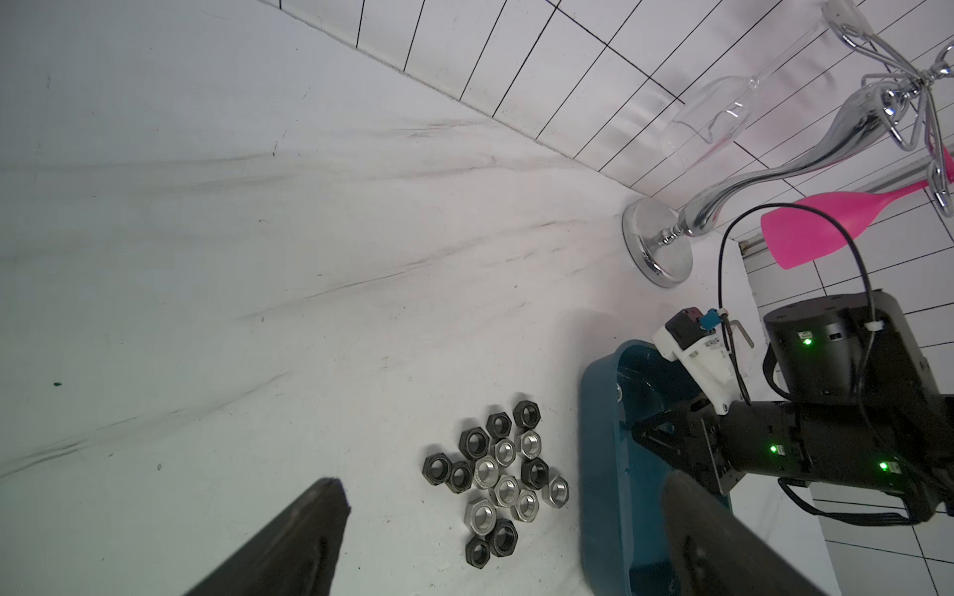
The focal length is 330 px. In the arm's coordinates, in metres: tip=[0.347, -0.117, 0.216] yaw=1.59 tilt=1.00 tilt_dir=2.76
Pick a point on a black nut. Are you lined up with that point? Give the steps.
Black nut: pixel (534, 470)
Going straight down, the gripper lands at: (352, 468)
Offset right in the image ≈ 0.169 m
Offset up in the image ≈ -0.003 m
Image right, in the arm's axes = (cos(yaw), sin(yaw)) = (cos(1.59), sin(1.59)) = (-0.019, 1.000)
Image up, in the arm's axes = (-sin(yaw), cos(yaw)) = (-1.000, -0.019)
Move = offset right × image right + offset up × image up = 0.169 × (-0.019, 1.000) + (-0.003) × (-1.000, -0.019) = (0.000, 0.169) m
Target = tip + move = (0.347, -0.117) + (0.000, 0.169) = (0.347, 0.052) m
Length of the move = √(0.000² + 0.169²) = 0.169 m
Lined up (within 0.02 m)? 0.169 ≥ 0.02, so no
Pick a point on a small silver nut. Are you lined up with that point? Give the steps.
Small silver nut: pixel (482, 514)
Going straight down, the gripper lands at: (352, 468)
Offset right in the image ≈ 0.110 m
Offset up in the image ≈ -0.034 m
Image right, in the arm's axes = (cos(yaw), sin(yaw)) = (cos(1.59), sin(1.59)) = (-0.019, 1.000)
Image up, in the arm's axes = (-sin(yaw), cos(yaw)) = (-1.000, -0.019)
Move = offset right × image right + offset up × image up = 0.110 × (-0.019, 1.000) + (-0.034) × (-1.000, -0.019) = (0.032, 0.111) m
Target = tip + move = (0.347, -0.117) + (0.032, 0.111) = (0.379, -0.006) m
Length of the move = √(0.032² + 0.111²) = 0.116 m
Lined up (within 0.02 m)? 0.116 ≥ 0.02, so no
